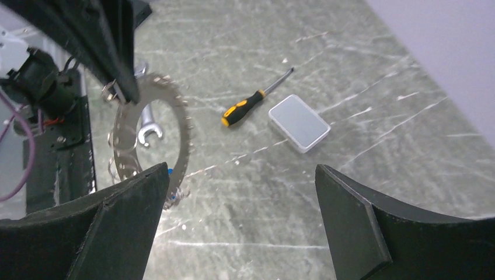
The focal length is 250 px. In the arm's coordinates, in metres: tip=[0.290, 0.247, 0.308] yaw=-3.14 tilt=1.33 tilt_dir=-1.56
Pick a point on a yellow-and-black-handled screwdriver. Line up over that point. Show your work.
Yellow-and-black-handled screwdriver: at (245, 107)
Spot straight below the gripper: (255, 231)
Offset right in the image: about -0.018 m
Offset up in the image: about 0.225 m
Image right, in the arm's axes = (cos(yaw), sin(yaw)) = (cos(-3.14), sin(-3.14)) = (-1.000, -0.002)
Image up, in the arm's axes = (-sin(yaw), cos(yaw)) = (0.002, -1.000)
Move = offset right * image right + offset up * image up = -0.018 * (-1.000, -0.002) + 0.225 * (0.002, -1.000) = (0.018, -0.225) m
New position = tip + move = (0.290, 0.247) + (0.018, -0.225) = (0.308, 0.022) m
Distance to move = sqrt(0.018^2 + (-0.225)^2) = 0.226 m
Lined up to begin with (within 0.02 m)? 0.226 >= 0.02, so no
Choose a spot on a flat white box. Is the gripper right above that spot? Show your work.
Flat white box: at (299, 122)
Spot straight below the gripper: (255, 231)
Offset right in the image: about 0.083 m
Offset up in the image: about 0.189 m
Image right, in the arm's axes = (cos(yaw), sin(yaw)) = (cos(-3.14), sin(-3.14)) = (-1.000, -0.002)
Image up, in the arm's axes = (-sin(yaw), cos(yaw)) = (0.002, -1.000)
Move = offset right * image right + offset up * image up = 0.083 * (-1.000, -0.002) + 0.189 * (0.002, -1.000) = (-0.083, -0.189) m
New position = tip + move = (0.290, 0.247) + (-0.083, -0.189) = (0.207, 0.058) m
Distance to move = sqrt((-0.083)^2 + (-0.189)^2) = 0.206 m
Lined up (within 0.02 m)? 0.206 >= 0.02, so no
